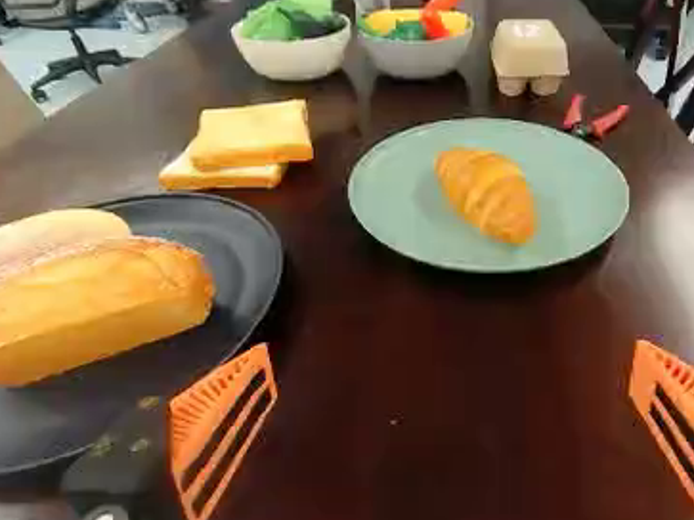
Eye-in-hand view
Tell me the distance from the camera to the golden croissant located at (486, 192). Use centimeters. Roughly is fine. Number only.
36
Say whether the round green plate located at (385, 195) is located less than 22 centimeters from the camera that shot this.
No
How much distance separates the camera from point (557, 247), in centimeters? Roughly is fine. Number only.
34
